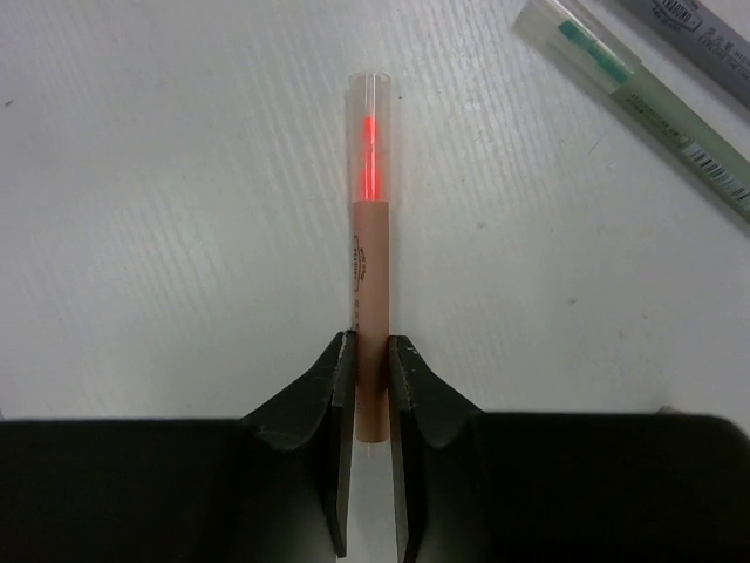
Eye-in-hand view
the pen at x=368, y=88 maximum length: 11.6 cm
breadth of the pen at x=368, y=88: 1.1 cm
